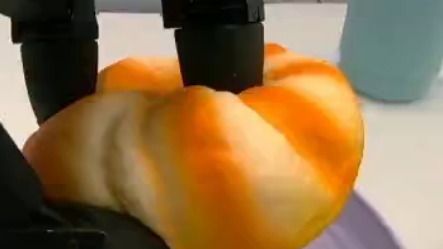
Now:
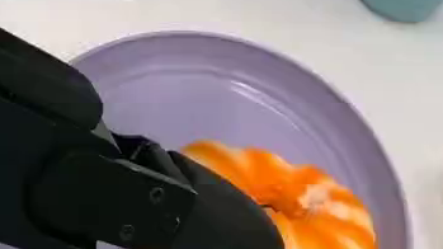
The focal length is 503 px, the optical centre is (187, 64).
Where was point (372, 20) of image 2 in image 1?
[362, 104]
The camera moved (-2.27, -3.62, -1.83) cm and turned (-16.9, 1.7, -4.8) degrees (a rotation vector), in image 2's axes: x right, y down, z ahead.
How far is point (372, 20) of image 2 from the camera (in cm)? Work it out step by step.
Same point in image 1: (362, 104)
Lens distortion: small
Without the rotation = (362, 104) rotated by (16.9, -1.7, 4.8) degrees = (350, -31)
Disparity in y = -31 - 20 = -51 px
Pixels from centre = -31 - 64 = -95 px
Depth = (focal length * move down - pixels from centre * move ahead) / disparity = (503 * (-3.62) - (-95) * (-1.83)) / (-51) = (-1820.86 - 173.85) / (-51) = -1994.71 / (-51) = 39.1 cm
